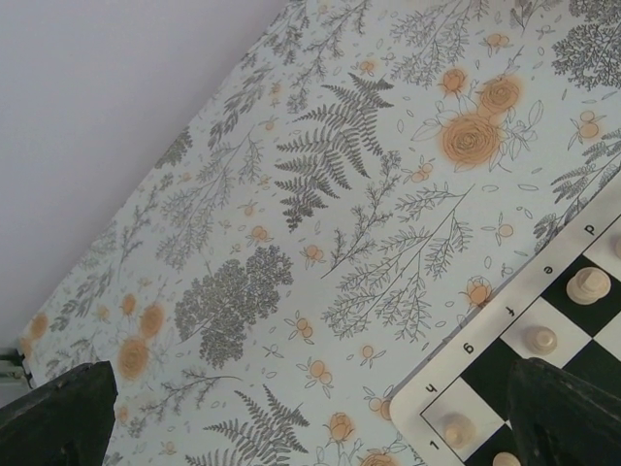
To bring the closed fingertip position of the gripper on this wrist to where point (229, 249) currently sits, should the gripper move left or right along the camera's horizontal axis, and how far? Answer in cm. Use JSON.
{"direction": "left", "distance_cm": 7.6}

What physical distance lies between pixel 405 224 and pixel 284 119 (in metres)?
0.164

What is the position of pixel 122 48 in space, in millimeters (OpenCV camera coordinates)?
(-171, -168, 376)

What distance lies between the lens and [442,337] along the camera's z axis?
29.5 cm

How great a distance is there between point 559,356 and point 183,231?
1.102 ft

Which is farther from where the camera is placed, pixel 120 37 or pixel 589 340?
pixel 120 37

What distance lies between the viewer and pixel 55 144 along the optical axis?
39.0 cm

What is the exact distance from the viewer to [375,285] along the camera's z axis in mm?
325

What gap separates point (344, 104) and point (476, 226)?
16.3 cm

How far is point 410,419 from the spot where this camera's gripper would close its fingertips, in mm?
225

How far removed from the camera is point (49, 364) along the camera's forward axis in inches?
17.86

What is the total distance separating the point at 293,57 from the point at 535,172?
0.256 metres

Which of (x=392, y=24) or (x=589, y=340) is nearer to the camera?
(x=589, y=340)

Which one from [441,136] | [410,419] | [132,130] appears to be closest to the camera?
[410,419]

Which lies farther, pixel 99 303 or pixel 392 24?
pixel 99 303

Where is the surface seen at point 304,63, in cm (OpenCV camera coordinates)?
(-0.7, -16.9, 41.8)

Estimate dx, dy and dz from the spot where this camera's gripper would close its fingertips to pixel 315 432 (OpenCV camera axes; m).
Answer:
(0.004, 0.115, 0.218)

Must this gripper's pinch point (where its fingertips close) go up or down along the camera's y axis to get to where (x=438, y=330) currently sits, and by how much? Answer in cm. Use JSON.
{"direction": "down", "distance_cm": 3.4}

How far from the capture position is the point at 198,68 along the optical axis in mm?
442

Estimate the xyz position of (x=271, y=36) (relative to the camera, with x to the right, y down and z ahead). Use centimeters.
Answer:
(-4.3, -21.1, 44.8)

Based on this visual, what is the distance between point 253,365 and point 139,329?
13.9 cm

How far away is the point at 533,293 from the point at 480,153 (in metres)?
0.109

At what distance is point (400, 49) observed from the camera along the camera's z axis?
37.5 cm

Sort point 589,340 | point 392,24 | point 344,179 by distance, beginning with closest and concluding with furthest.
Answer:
point 589,340 → point 344,179 → point 392,24

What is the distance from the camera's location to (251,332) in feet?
1.179

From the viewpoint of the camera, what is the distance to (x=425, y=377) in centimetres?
29.1

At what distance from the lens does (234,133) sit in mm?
432
